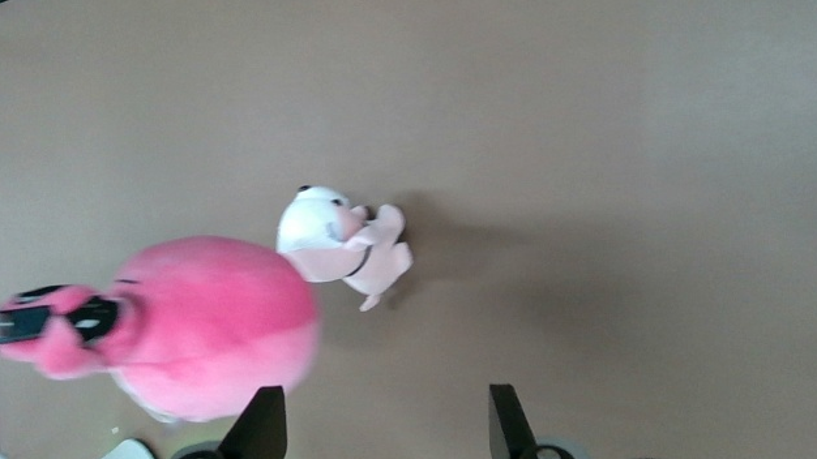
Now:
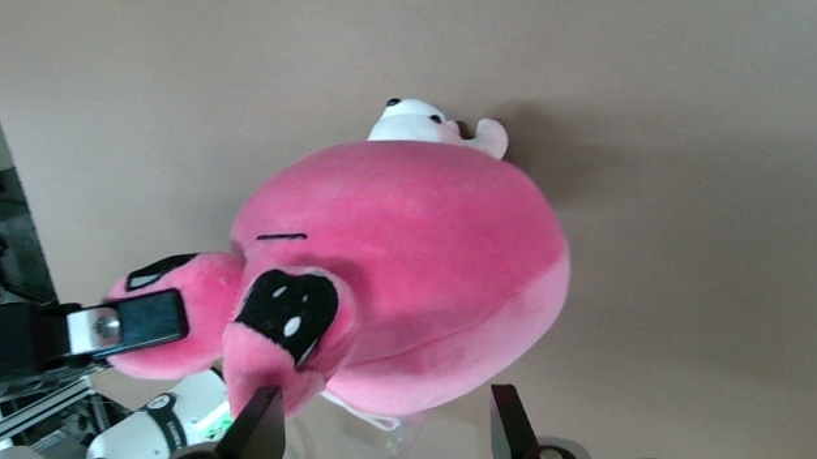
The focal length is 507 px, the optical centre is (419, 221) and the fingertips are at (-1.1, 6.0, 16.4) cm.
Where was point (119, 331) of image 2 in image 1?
[11, 329]
